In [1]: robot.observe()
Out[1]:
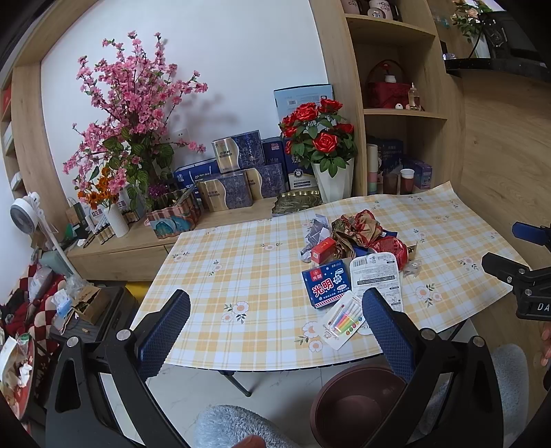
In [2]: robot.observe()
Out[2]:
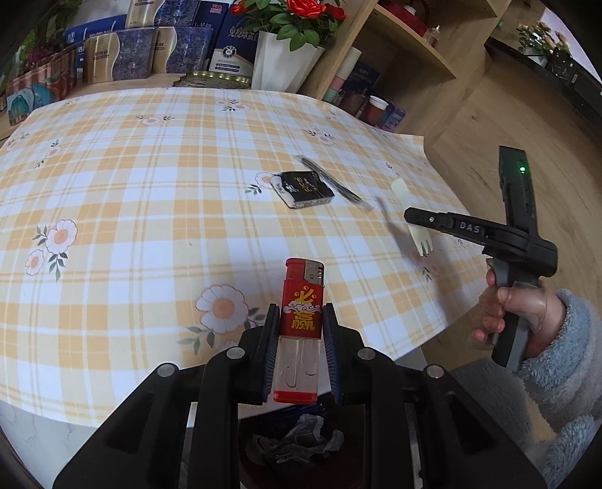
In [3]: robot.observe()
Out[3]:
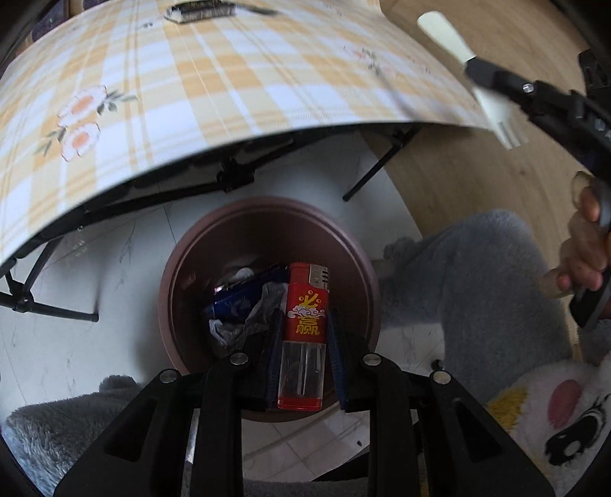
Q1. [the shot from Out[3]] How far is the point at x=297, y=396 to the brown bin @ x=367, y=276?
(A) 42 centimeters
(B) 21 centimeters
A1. (B)

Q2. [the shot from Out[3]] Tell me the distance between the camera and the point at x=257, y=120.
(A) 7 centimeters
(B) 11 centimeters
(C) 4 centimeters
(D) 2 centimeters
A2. (B)

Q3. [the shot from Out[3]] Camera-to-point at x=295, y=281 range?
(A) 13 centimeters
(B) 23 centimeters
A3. (A)

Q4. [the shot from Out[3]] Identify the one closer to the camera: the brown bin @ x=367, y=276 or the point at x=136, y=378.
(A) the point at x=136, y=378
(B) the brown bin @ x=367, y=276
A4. (B)

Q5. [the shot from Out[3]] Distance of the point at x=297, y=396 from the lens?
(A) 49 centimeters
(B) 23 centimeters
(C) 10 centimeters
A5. (C)

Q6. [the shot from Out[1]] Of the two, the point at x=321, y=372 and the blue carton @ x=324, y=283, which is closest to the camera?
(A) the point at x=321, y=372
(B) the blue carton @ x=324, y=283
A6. (B)

